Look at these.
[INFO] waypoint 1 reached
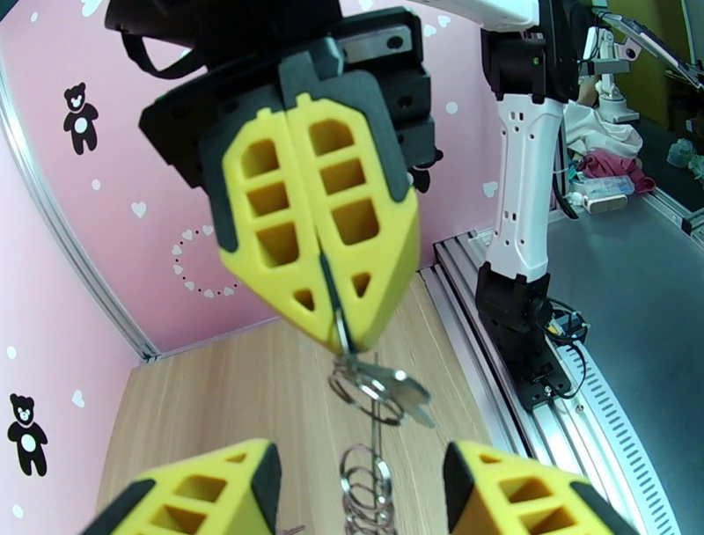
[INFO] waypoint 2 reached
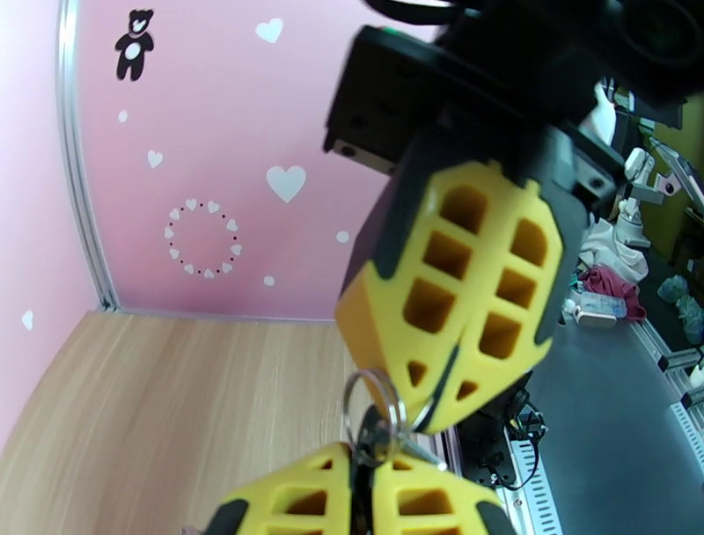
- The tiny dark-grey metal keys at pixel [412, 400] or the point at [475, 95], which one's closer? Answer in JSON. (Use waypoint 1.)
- {"answer": "tiny dark-grey metal keys at pixel [412, 400]"}
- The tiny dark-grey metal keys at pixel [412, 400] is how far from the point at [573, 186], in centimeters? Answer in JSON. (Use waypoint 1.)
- {"answer_cm": 76.8}
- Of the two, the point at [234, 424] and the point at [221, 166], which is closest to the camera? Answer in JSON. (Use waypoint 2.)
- {"answer": "point at [234, 424]"}
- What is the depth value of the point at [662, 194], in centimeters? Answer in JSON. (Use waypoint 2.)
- {"answer_cm": 56.5}
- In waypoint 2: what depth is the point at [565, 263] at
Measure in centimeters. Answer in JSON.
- {"answer_cm": 8.5}
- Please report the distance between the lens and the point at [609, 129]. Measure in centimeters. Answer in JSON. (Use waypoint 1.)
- {"answer_cm": 67.8}
